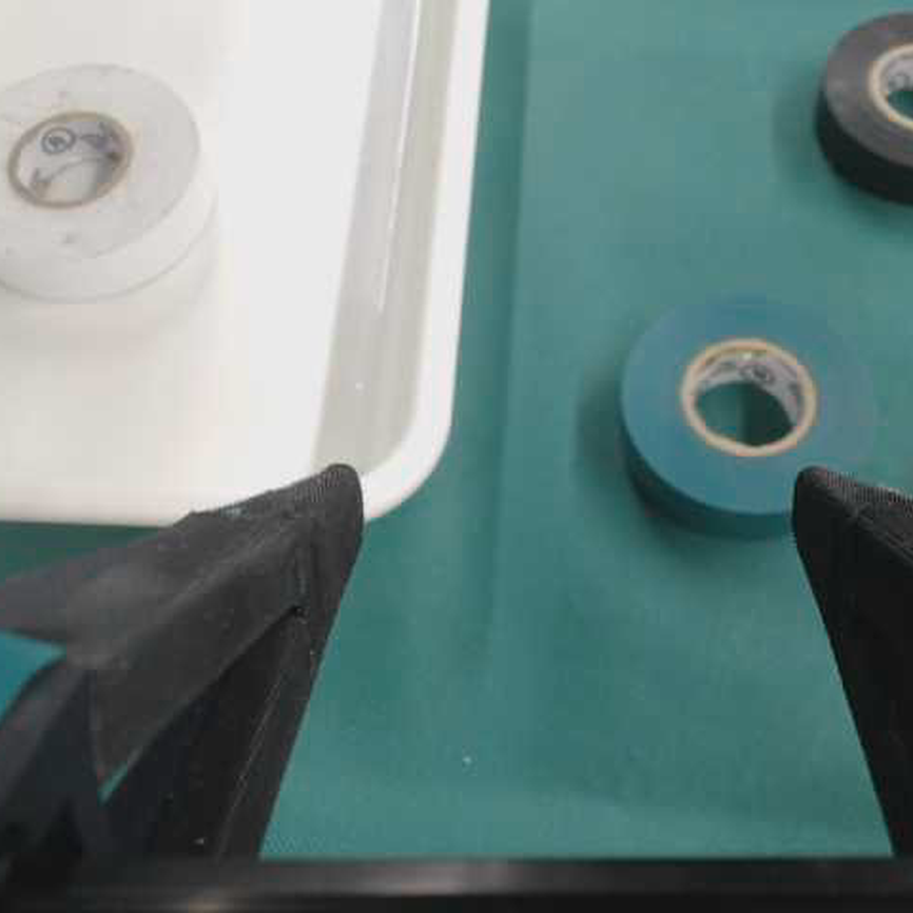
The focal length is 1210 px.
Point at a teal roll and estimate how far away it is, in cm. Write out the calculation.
Location: (718, 484)
Endpoints: (648, 498), (826, 326)
Size in pixels = sqrt((826 - 648)^2 + (498 - 326)^2) = 248 px
Actual size: about 7.2 cm
Depth = focal length * actual size / size in pixels = 1210 * 7.2 / 248 = 35.1 cm
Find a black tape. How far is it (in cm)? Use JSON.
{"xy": [908, 160], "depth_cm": 37.3}
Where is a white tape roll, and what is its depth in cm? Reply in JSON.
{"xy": [96, 194], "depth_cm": 35.5}
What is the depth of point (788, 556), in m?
0.332
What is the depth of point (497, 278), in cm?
37.1
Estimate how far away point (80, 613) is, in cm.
10.3
